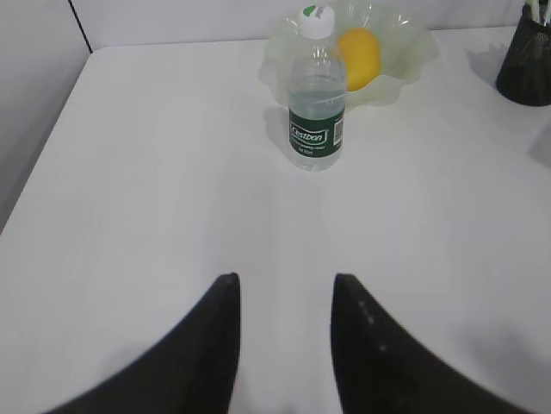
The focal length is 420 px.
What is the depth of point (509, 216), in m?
0.422
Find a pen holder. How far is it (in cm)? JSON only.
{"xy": [523, 81], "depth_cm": 51.4}
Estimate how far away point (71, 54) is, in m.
0.642
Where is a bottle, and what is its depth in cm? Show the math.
Position in the image: (316, 85)
Edge pixels: (288, 88), (346, 88)
Apparent size = 346 - 288 = 58 px
True size: about 5.5 cm
Distance = focal length * true size / apparent size = 420 * 5.5 / 58 = 39.8 cm
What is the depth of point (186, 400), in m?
0.063
